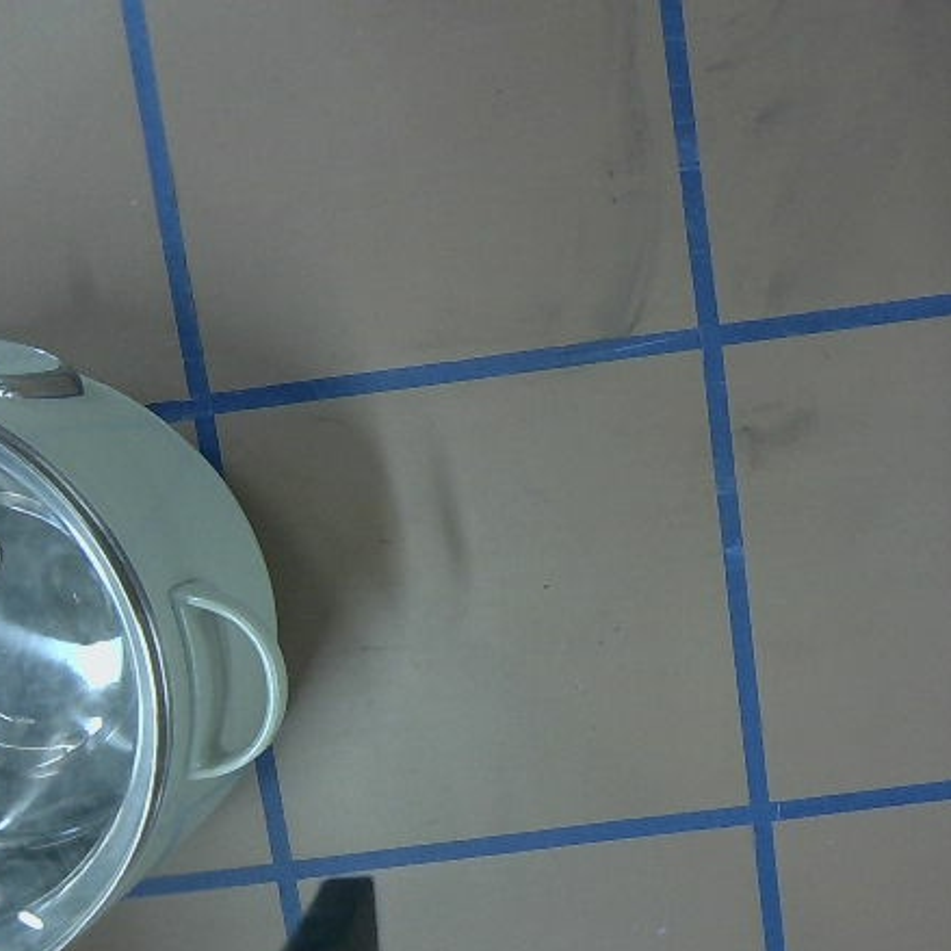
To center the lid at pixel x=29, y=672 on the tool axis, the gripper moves 26.7 cm to the left and 3.6 cm down.
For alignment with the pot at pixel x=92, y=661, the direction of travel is left.
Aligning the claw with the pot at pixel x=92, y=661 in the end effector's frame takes 23.9 cm to the left and 3.1 cm down.
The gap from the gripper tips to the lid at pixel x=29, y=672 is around 39.0 cm.
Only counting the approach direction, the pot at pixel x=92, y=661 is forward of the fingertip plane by 28.4 cm.
